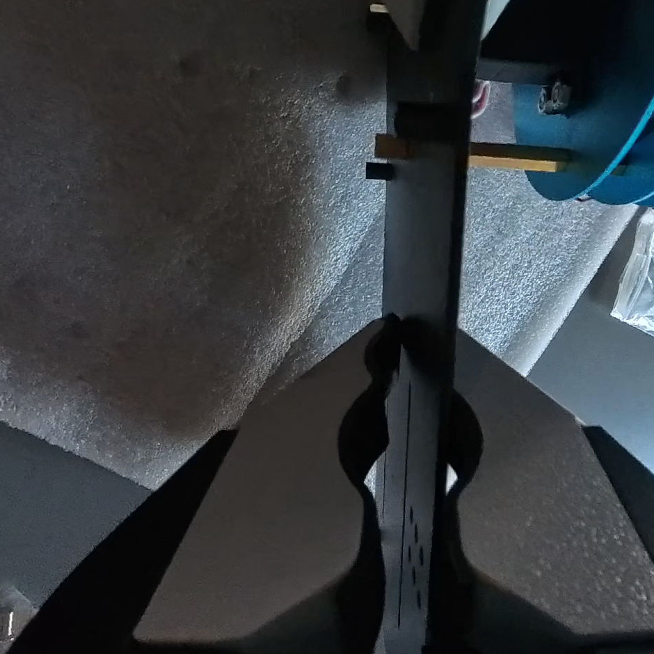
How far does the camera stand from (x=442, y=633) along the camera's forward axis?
10.6 cm

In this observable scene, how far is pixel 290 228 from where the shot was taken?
8.36 inches

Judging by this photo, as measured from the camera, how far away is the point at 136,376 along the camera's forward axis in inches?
8.06

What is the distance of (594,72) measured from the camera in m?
0.127

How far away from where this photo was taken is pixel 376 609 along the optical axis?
0.248 feet

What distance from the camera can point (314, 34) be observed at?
204mm

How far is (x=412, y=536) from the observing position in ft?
0.401

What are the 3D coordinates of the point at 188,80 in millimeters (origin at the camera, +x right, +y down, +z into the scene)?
(-40, -76, 195)

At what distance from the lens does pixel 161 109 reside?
19.3 cm

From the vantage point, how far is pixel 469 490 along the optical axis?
0.259ft
